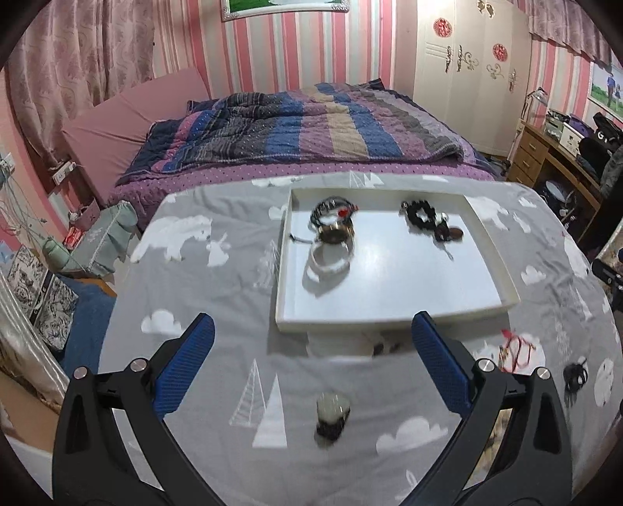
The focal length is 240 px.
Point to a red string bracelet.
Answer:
[516, 350]

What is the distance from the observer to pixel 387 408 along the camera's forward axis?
20.3 centimetres

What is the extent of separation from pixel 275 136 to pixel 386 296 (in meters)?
1.120

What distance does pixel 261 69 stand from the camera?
2.132 meters

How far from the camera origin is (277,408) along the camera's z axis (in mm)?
207

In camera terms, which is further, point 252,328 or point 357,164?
point 357,164

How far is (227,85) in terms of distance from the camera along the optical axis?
223.3 cm

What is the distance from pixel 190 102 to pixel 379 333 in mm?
2558

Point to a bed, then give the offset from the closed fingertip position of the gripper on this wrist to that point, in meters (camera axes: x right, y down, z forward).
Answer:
(295, 132), offset (-0.085, -0.672, 1.085)

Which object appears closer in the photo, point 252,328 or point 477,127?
point 252,328

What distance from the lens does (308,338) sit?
0.262 m

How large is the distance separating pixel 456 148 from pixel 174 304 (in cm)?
130.6

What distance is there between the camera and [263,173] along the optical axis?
1.043 meters

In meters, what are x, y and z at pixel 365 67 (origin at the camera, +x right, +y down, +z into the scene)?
(0.623, -2.071, 2.149)

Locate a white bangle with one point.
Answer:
[330,256]

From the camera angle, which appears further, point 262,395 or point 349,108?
point 349,108

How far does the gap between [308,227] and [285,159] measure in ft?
2.576

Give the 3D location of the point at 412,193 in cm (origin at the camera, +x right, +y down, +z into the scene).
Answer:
(18.1, -9.8, 39.7)

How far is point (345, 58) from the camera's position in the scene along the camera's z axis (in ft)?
6.794

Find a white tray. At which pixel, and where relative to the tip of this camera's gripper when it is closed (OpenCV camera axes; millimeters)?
(393,311), offset (103, 44, 151)

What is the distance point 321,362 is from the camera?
9.54 inches
